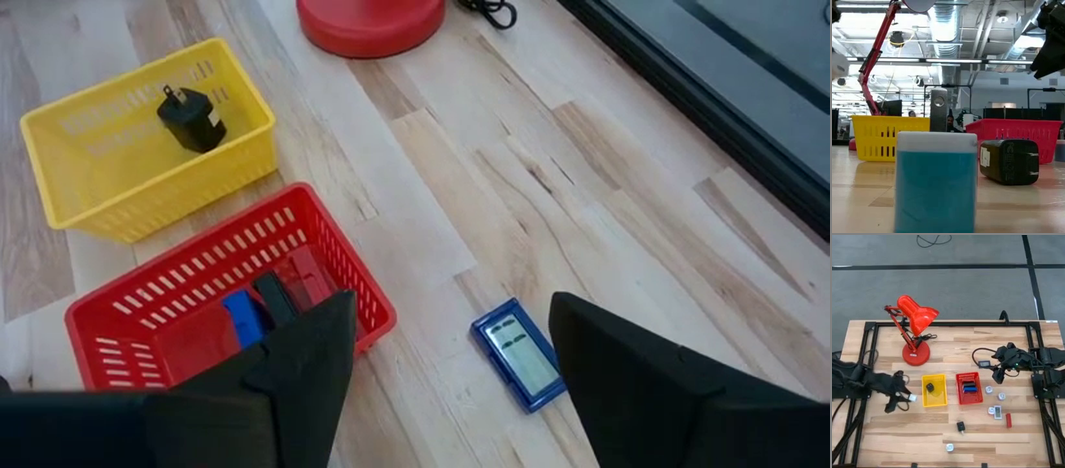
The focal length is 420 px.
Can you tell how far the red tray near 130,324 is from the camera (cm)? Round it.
26 centimetres
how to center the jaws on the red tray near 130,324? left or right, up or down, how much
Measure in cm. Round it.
19 centimetres left, then 9 centimetres down
